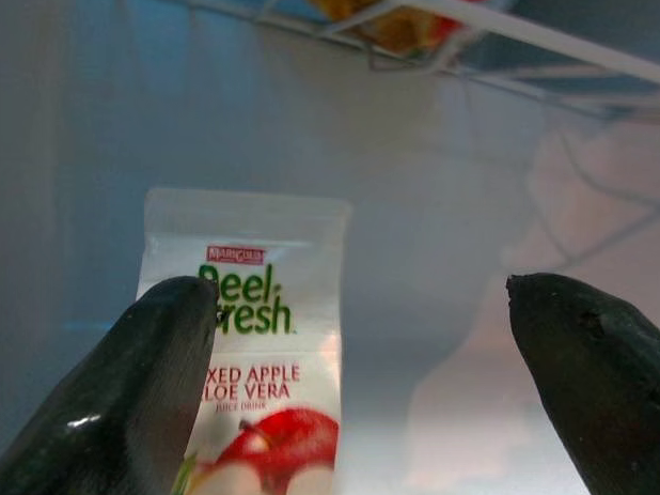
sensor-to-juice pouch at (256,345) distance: 13.2 cm
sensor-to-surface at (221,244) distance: 13.0 cm
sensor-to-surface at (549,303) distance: 8.3 cm
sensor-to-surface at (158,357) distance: 6.6 cm
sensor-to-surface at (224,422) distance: 12.8 cm
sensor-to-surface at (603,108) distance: 28.5 cm
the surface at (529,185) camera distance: 28.3 cm
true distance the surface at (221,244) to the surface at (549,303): 8.9 cm
